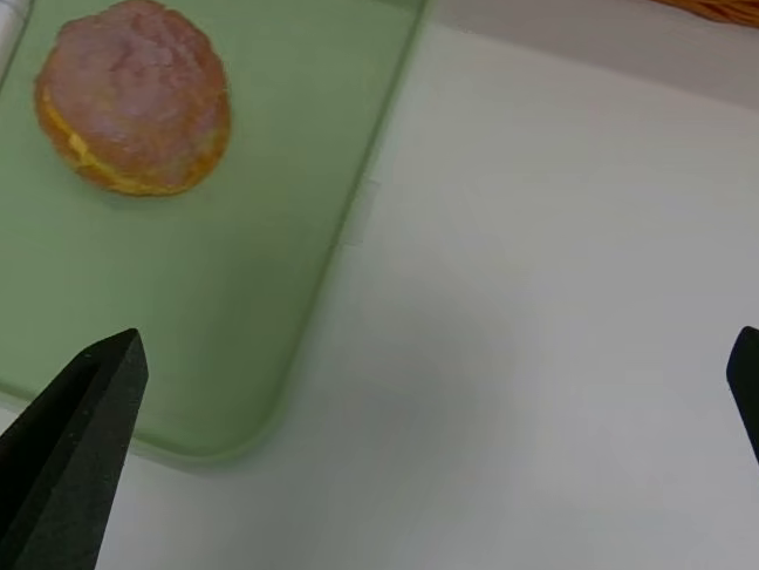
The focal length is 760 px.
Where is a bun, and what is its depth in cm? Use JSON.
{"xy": [136, 97], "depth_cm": 28.1}
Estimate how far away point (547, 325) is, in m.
0.32
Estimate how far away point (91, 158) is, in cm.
29.7
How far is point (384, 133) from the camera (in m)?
0.34
